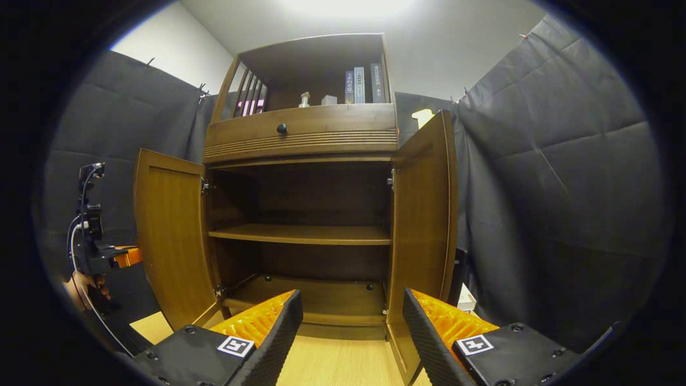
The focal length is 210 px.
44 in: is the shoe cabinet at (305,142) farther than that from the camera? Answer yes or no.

No.

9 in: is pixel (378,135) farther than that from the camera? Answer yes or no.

Yes.

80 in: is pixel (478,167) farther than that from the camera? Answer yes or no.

No.

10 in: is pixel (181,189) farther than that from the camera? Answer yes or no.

Yes.

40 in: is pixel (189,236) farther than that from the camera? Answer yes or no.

No.

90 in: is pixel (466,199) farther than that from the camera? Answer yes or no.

No.

